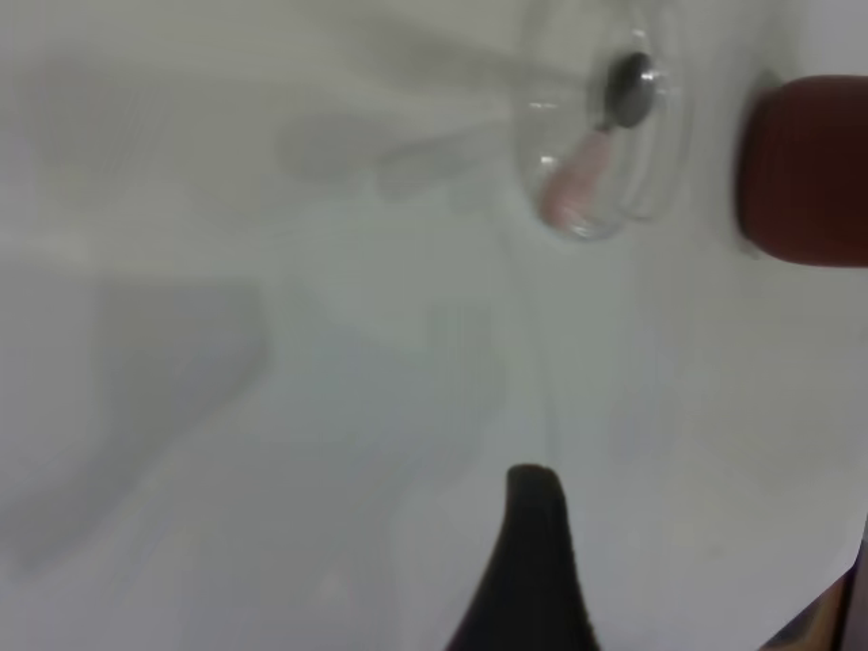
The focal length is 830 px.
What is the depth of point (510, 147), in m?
0.26
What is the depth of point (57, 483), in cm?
16.0
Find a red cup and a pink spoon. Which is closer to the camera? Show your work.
Red cup: at (807, 170), depth ≈ 38.2 cm
Pink spoon: at (586, 170), depth ≈ 29.5 cm
Compare the depths: 29.5 < 38.2
Answer: pink spoon
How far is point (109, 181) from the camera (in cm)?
16.0
